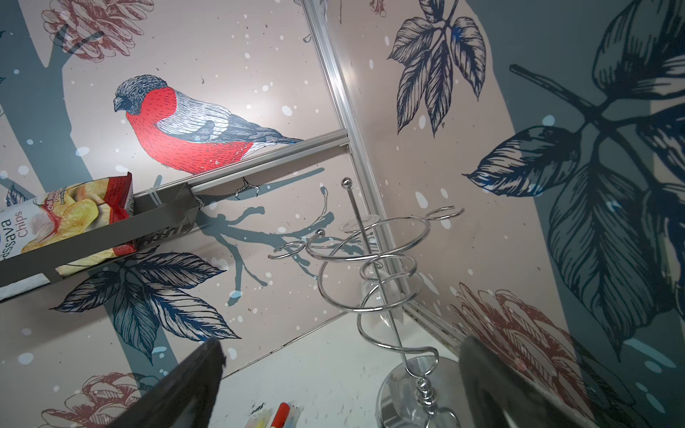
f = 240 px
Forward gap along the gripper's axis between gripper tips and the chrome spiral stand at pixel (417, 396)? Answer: About 12.4 cm.
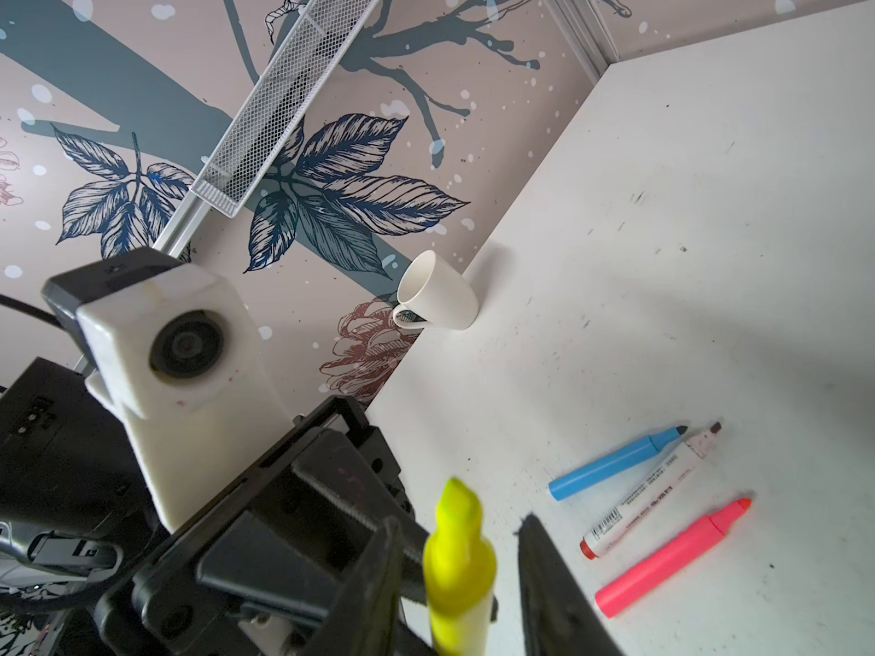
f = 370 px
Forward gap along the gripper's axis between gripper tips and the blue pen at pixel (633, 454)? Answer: About 15.1 cm.
